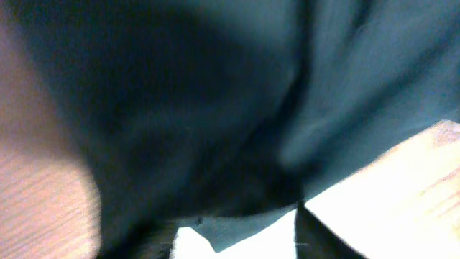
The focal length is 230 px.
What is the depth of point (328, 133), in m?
0.142
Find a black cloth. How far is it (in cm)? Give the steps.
Position in the image: (233, 100)
Endpoints: (70, 125), (430, 125)
Size in pixels = 430 - 70 = 360 px
Physical size ~ 21.1 cm
Distance from the camera = focal length * physical size / size in pixels = 230 * 21.1 / 360 = 13.5 cm
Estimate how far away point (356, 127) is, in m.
0.144
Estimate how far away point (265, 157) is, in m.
0.135
